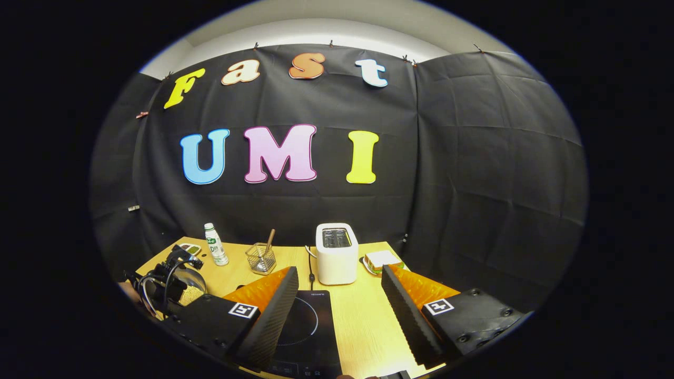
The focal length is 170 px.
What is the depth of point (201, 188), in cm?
73.8
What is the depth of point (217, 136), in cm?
69.5
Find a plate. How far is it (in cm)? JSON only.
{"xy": [367, 268], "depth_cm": 57.0}
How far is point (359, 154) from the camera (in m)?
0.896
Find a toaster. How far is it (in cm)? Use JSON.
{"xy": [337, 252], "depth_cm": 46.3}
